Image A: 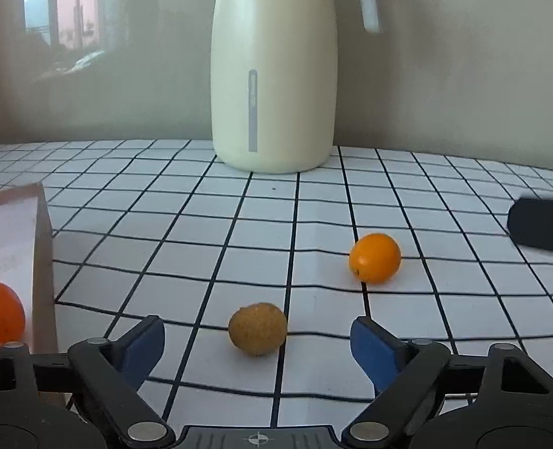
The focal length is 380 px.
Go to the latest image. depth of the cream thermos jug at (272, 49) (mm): 320
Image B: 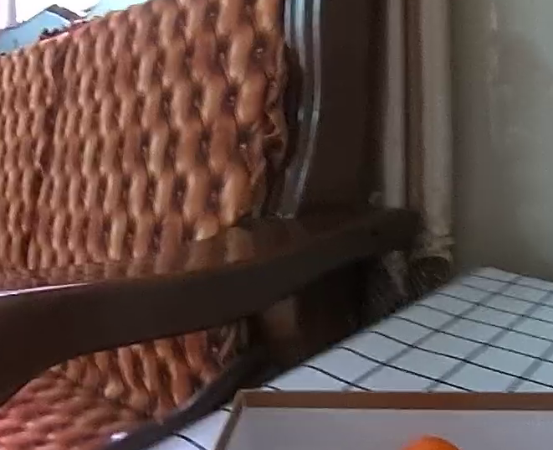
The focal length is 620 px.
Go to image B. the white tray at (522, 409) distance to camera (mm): 299
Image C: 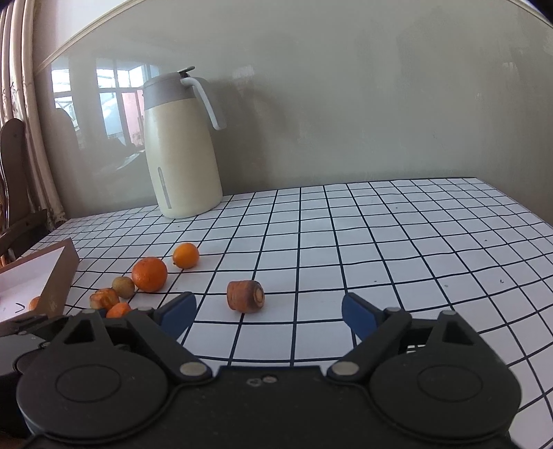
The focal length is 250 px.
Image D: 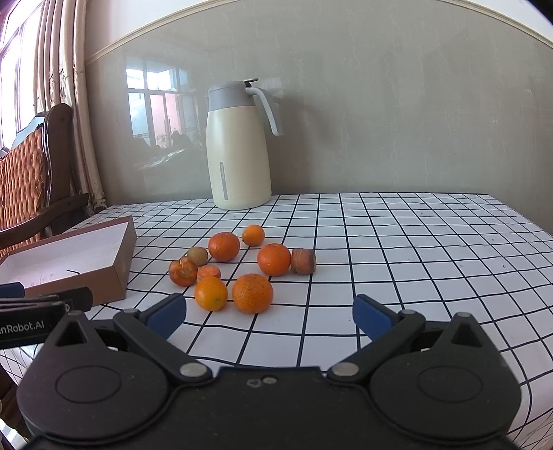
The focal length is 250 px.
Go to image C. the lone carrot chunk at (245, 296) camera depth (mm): 212
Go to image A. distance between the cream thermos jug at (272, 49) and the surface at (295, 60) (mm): 24
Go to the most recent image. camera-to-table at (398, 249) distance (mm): 321
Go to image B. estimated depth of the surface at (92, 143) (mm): 847
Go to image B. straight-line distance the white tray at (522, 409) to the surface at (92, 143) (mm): 703
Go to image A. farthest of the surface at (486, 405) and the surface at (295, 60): surface at (295, 60)
